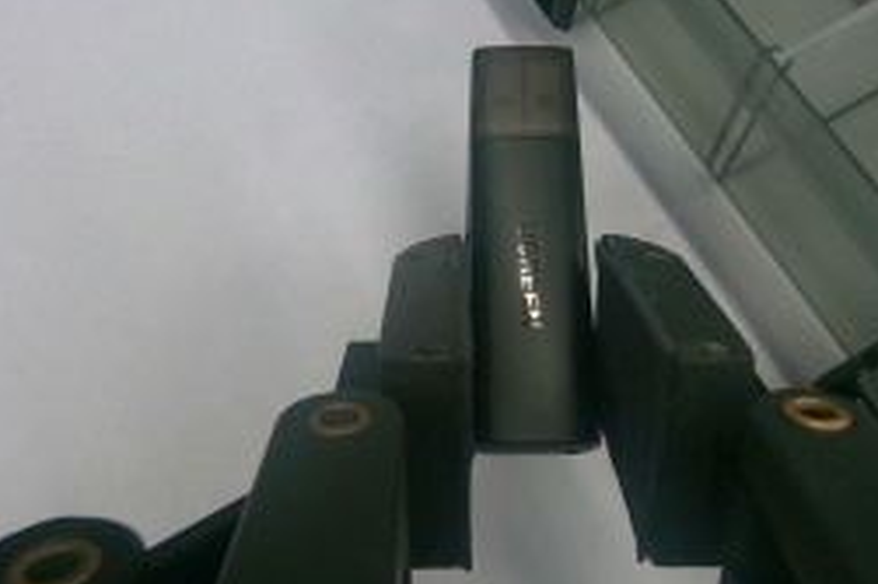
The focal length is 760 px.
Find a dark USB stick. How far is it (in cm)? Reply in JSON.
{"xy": [526, 218], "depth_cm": 10.1}
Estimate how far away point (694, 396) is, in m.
0.07
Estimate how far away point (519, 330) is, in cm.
9.5
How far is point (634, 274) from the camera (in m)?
0.09
